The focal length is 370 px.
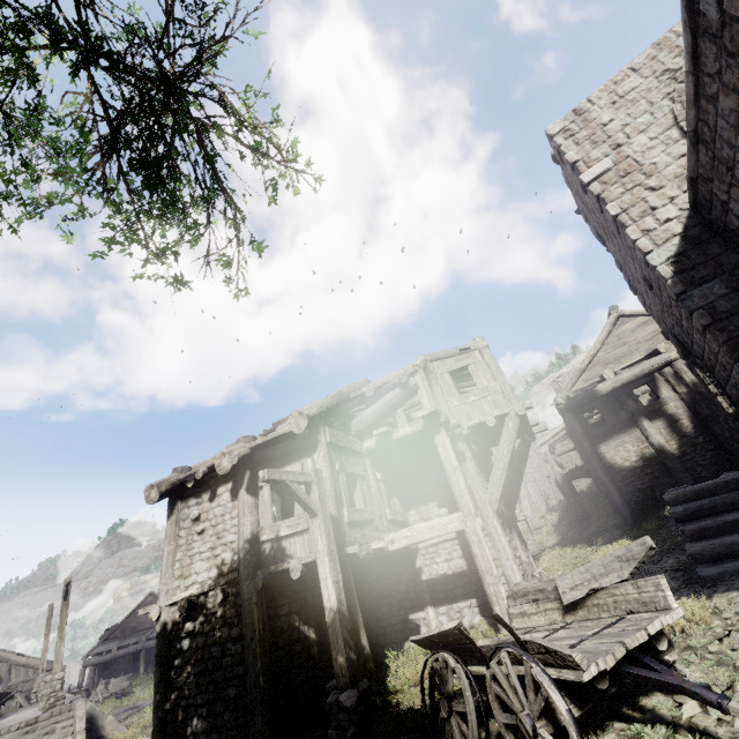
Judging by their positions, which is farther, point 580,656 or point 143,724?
point 143,724

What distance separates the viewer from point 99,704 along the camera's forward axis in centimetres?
2311

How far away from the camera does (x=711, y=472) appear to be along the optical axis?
1419cm

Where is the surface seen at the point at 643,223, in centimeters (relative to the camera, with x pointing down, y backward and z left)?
(-337, -852, -633)

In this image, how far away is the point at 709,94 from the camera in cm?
524

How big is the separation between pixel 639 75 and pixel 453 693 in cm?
1369

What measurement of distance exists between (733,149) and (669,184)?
332 cm

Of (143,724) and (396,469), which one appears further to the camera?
(143,724)

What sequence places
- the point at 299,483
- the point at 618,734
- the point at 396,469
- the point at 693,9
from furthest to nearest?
the point at 396,469 → the point at 299,483 → the point at 693,9 → the point at 618,734

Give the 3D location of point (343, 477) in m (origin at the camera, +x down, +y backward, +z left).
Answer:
(2.76, -9.44, 0.66)

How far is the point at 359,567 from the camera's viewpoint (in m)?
12.3

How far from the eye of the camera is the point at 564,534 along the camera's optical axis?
20.6 metres

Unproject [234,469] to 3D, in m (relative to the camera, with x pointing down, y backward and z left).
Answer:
(2.69, -9.96, 3.63)

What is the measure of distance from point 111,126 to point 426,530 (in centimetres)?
984

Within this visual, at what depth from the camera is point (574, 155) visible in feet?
32.4

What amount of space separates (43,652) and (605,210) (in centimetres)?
3524

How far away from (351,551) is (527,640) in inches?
187

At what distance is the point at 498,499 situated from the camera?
11383mm

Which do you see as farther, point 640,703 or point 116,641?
point 116,641

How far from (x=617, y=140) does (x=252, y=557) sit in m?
13.6

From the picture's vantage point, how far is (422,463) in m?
12.6

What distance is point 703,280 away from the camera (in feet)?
24.9

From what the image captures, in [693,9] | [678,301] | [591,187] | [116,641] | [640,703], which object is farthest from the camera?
[116,641]
